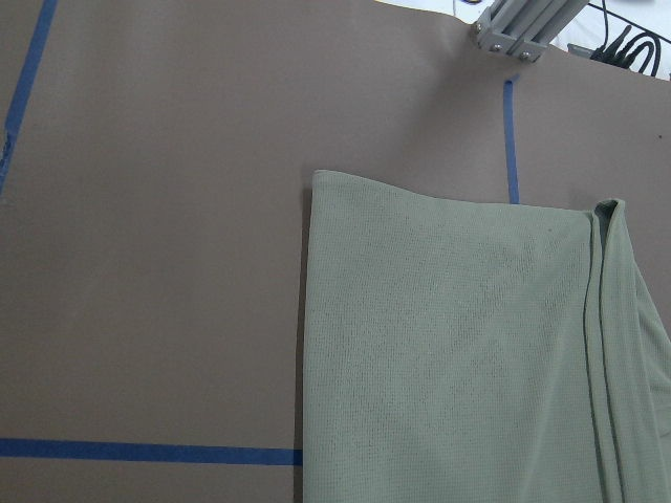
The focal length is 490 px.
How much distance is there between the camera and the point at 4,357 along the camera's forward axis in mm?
292

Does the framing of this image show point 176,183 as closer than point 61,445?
No

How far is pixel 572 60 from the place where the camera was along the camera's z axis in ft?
1.68

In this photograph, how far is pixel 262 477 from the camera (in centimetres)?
31.0

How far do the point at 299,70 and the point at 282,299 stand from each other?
0.650 feet

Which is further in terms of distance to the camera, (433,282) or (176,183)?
(433,282)

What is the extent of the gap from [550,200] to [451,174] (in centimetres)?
10.2

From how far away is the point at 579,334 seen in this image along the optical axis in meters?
0.41

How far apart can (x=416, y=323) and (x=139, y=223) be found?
21.2 centimetres

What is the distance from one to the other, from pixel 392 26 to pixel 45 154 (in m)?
0.32

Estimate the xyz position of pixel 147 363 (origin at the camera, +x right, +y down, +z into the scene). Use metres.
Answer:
(-0.121, 0.070, 0.312)

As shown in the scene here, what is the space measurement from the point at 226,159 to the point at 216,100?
52mm

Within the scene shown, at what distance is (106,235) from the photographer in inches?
12.97

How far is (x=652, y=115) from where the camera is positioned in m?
0.52

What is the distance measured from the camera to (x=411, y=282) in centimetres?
37.8

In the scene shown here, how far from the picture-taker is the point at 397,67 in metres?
0.44

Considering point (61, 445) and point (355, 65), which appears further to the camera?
point (355, 65)

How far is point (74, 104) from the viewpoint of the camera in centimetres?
35.1

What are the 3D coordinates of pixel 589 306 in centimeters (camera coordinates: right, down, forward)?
(21.6, 4.4, 41.6)

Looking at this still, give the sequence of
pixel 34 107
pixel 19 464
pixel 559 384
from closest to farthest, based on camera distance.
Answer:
pixel 19 464 → pixel 34 107 → pixel 559 384

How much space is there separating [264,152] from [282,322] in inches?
5.27

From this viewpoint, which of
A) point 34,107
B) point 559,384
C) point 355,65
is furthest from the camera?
point 355,65

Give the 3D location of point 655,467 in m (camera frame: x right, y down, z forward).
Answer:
(0.252, 0.169, 0.382)
